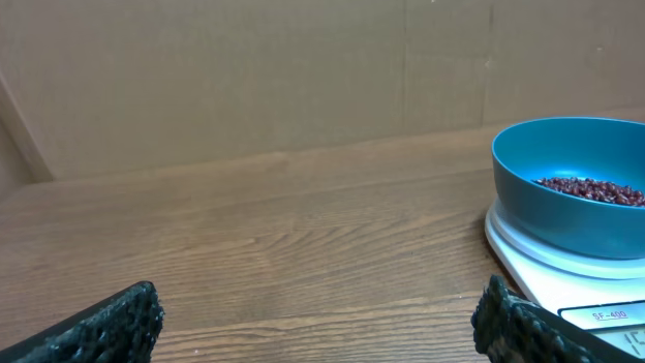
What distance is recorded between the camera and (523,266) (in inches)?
11.44

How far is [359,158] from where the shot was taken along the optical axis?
566 millimetres

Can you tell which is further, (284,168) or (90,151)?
(90,151)

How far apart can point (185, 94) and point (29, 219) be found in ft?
1.02

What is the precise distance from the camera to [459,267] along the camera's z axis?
32.9 cm

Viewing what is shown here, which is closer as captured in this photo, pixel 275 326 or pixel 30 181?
pixel 275 326

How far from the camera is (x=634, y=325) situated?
23.6cm

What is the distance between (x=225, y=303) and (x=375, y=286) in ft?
0.48

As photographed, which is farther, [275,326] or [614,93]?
[614,93]

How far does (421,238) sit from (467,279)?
71mm

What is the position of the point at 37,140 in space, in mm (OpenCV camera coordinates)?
(-521, -75, 611)

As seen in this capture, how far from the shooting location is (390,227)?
15.64 inches

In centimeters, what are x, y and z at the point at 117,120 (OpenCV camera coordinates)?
(-36.8, -10.9, 60.0)

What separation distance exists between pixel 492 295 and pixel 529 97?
647mm

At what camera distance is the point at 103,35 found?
1.755 ft

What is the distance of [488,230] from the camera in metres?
0.34

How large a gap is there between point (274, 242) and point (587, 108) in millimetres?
637

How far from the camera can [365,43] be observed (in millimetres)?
558

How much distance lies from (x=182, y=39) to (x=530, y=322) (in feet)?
1.98

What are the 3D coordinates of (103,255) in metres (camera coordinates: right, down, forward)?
(-0.272, 0.093, 0.416)

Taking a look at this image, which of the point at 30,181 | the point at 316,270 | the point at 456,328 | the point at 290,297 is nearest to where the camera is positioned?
the point at 456,328

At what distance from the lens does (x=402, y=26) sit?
0.55m

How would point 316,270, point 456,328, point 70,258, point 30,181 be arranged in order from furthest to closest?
point 30,181
point 70,258
point 316,270
point 456,328
